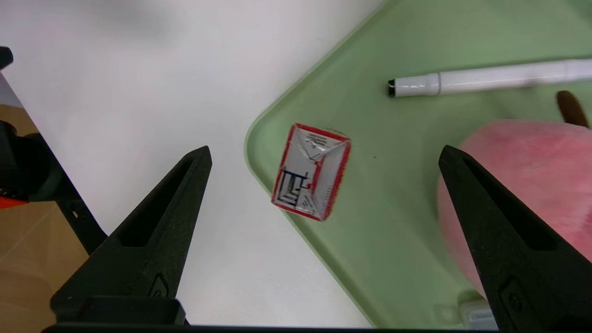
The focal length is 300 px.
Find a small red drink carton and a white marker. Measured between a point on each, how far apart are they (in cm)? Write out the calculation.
Small red drink carton: pixel (311, 171), depth ≈ 16.3 cm
White marker: pixel (485, 78), depth ≈ 21.6 cm
Gap in the image plane ≈ 14.5 cm
Depth gap = 21.6 − 16.3 = 5.3 cm
Distance = √(gap in the image plane² + depth gap²) = √(14.5² + 5.3²) = 15.4 cm
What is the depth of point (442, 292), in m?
0.230
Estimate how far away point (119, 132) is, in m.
0.305
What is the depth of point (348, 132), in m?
0.251
